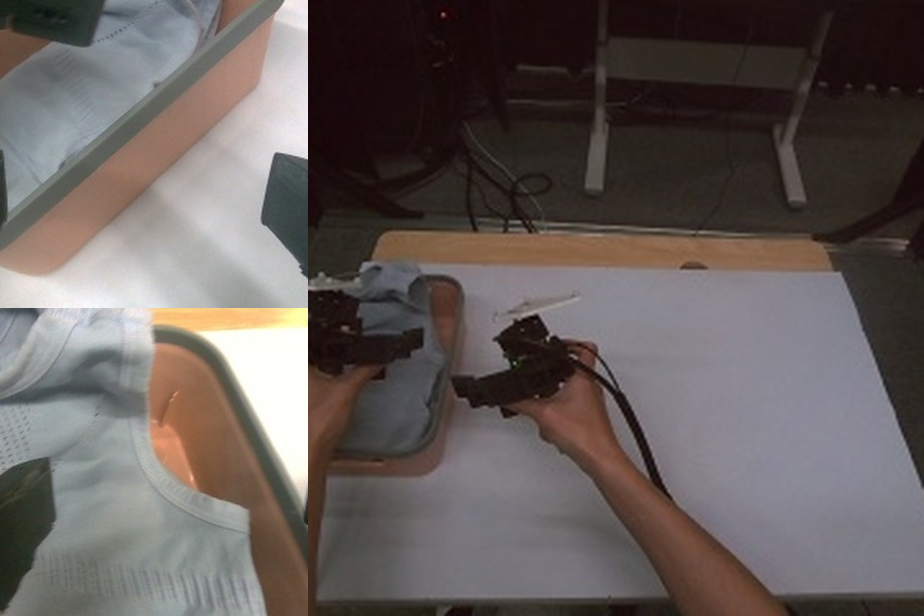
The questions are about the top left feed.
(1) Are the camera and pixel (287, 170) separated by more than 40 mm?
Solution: Yes
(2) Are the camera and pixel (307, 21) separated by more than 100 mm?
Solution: Yes
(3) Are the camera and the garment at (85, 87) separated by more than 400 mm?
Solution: No
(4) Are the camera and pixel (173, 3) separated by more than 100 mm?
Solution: Yes
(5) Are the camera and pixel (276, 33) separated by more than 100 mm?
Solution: Yes
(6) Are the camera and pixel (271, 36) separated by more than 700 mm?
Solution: No
